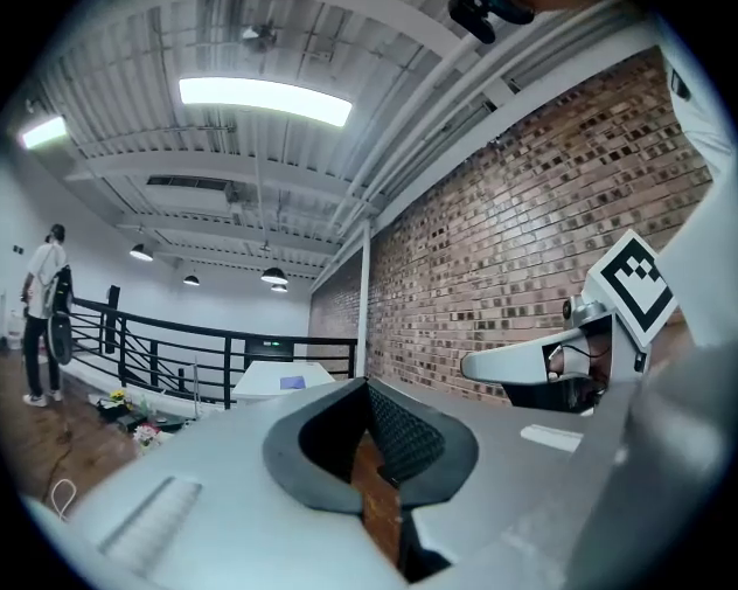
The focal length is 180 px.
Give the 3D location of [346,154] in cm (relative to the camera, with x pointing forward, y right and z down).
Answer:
(172.2, -26.0, -163.2)

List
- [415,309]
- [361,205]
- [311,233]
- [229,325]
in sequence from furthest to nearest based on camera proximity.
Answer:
1. [229,325]
2. [311,233]
3. [361,205]
4. [415,309]

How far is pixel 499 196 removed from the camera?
85.4cm

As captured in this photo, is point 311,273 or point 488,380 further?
point 311,273

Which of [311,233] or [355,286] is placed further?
[311,233]

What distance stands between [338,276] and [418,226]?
2.57 m

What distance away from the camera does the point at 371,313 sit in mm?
2186

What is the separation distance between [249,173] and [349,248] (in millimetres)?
2097

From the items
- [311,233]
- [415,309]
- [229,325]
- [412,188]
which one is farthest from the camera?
[229,325]

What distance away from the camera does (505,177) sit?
80.4cm

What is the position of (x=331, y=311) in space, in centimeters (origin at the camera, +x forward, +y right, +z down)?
(401.9, -87.8, 38.0)

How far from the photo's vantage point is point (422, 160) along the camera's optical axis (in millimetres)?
1671

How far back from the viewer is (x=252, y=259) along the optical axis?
15.905 ft

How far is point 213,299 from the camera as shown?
204.62 inches

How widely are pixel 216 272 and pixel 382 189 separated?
21.852 feet

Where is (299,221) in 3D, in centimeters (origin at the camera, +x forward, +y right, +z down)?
(311.2, -133.2, -141.7)

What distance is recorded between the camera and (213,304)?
5.17m

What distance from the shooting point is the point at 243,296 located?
5762 millimetres

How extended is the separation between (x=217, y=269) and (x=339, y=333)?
5774 mm

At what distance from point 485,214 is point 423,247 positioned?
596 millimetres

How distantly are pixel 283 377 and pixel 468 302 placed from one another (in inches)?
51.21

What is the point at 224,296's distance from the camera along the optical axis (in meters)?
5.42

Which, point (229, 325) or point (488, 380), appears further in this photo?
point (229, 325)
